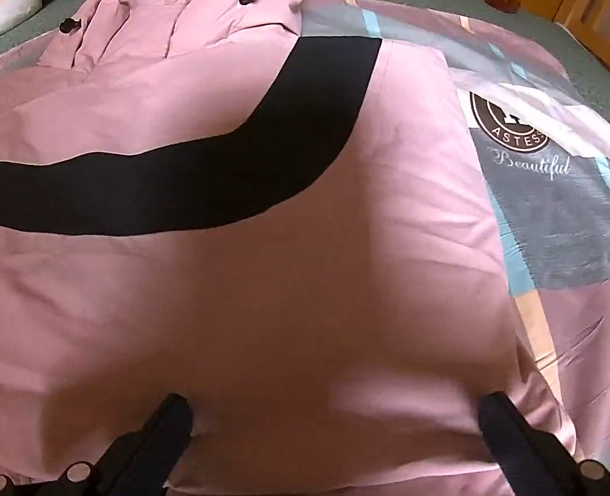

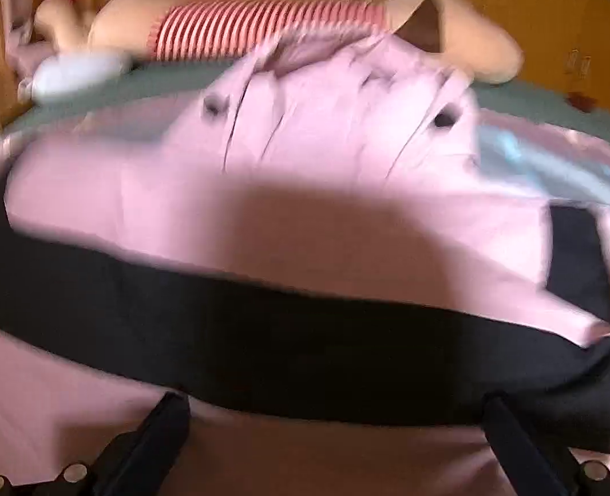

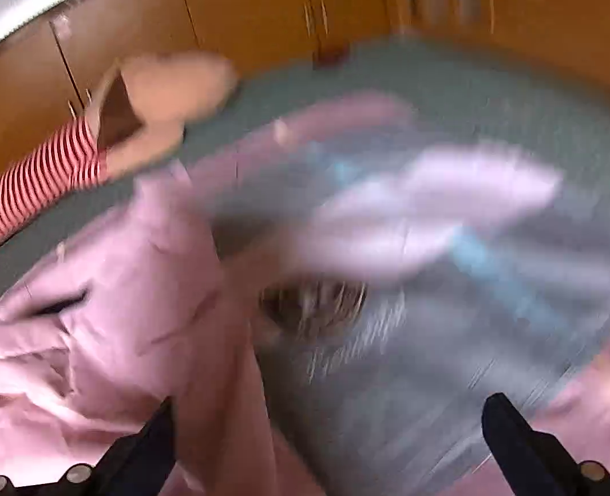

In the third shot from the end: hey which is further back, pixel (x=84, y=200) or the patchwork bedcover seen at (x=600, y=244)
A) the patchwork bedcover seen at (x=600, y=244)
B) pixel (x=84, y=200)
A)
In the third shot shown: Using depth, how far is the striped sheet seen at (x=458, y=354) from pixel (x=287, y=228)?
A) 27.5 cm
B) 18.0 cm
B)
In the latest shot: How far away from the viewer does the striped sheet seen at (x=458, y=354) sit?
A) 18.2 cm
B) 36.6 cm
A)
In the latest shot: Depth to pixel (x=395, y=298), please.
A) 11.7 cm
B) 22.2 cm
B)
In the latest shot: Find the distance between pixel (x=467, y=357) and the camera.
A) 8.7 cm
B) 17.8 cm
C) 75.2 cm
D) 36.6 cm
B)
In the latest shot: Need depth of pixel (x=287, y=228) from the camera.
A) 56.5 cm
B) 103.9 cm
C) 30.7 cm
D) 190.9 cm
C)
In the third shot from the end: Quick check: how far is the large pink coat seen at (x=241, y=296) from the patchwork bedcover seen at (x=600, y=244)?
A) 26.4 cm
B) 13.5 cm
A)
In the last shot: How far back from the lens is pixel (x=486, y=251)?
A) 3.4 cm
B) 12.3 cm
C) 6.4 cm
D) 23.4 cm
D)
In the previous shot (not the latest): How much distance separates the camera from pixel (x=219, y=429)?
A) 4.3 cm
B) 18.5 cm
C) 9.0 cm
C)
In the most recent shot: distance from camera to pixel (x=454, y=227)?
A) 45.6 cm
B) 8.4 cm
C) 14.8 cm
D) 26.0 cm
D)
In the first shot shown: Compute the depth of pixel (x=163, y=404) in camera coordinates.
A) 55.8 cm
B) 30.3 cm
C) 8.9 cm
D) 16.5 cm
C)
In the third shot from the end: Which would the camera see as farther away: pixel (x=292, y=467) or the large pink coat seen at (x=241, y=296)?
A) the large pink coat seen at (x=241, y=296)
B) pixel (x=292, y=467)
A)
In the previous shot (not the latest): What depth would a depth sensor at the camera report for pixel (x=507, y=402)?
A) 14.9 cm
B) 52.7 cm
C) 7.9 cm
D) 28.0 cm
C)
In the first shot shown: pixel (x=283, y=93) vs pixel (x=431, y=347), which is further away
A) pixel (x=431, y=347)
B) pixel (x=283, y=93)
B)
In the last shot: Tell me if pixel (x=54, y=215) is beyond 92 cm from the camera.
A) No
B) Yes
A)
